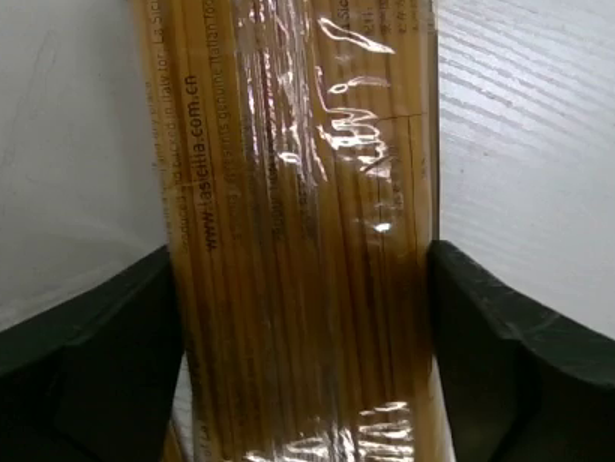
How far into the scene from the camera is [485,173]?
15.8 cm

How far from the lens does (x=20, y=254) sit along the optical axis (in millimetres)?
149

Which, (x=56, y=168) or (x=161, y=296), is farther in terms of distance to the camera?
(x=56, y=168)

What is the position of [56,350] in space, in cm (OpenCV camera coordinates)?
(-3.4, 1.6, 8.3)

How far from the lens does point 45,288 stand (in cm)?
15.1

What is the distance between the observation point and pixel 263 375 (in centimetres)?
12.7

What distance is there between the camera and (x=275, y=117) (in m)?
0.115

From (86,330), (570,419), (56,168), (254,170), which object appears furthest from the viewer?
(56,168)

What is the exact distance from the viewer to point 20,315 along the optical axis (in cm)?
15.2

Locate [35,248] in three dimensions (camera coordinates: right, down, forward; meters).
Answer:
(-0.068, 0.004, 0.149)

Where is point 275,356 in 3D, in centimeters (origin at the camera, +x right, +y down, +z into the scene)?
(-0.7, 2.6, 12.6)

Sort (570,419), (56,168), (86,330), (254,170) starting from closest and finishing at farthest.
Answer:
1. (570,419)
2. (86,330)
3. (254,170)
4. (56,168)

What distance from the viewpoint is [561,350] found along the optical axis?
0.077 meters

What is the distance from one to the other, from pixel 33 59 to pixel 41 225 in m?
0.040

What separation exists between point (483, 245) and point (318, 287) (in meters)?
0.061

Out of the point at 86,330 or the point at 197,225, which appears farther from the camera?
the point at 197,225

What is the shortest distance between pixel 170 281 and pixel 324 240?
0.114 feet

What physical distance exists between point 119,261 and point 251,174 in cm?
5.4

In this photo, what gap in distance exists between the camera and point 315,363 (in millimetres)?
127

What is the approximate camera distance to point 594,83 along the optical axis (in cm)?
15.5

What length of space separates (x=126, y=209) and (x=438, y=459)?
9.6 cm

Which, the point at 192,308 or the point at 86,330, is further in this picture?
the point at 192,308

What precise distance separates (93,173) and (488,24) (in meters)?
0.107
